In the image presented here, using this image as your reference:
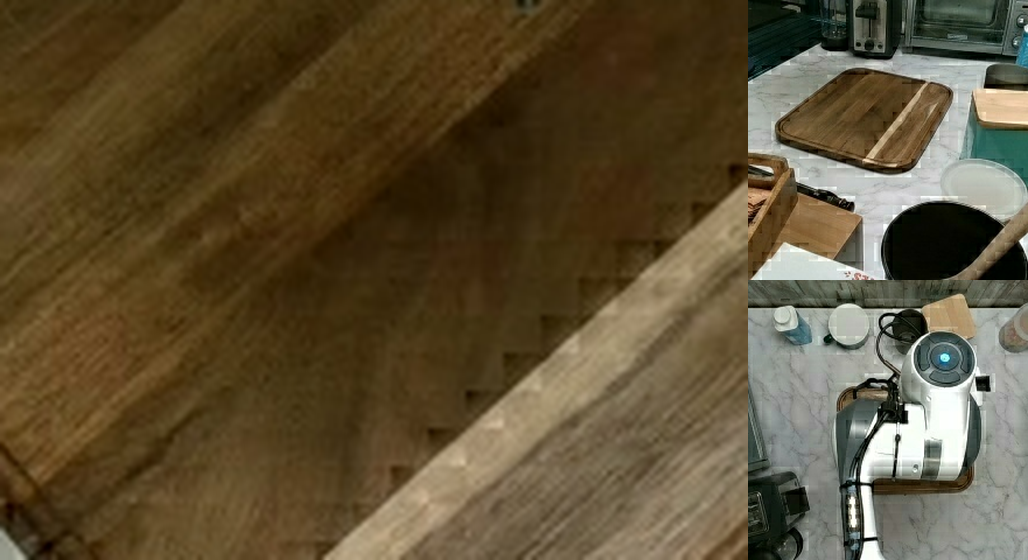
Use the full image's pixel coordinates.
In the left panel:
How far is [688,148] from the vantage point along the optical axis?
43.8 centimetres

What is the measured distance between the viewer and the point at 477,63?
0.449m

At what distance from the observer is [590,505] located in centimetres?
42.7

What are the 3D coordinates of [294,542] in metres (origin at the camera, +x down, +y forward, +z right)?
(0.078, 0.434, -0.024)

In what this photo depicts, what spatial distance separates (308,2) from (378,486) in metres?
0.153

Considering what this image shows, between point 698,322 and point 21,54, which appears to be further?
point 21,54

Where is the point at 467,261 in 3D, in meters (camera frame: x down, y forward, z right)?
(-0.006, 0.440, 0.029)

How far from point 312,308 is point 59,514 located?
9.8 centimetres

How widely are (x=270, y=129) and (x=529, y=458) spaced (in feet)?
0.424

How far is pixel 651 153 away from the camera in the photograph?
17.28 inches

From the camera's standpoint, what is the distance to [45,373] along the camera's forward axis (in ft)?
1.476

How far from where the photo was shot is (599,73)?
0.444 m

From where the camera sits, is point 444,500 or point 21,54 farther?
point 21,54

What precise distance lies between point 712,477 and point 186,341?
6.44 inches

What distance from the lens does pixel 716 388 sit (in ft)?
1.404

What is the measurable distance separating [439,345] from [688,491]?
0.281 ft

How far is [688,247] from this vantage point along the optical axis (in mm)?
434

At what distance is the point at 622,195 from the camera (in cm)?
43.8

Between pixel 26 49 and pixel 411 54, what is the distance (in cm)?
12.2

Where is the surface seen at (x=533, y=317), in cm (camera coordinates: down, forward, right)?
(1.1, 43.6, 4.8)
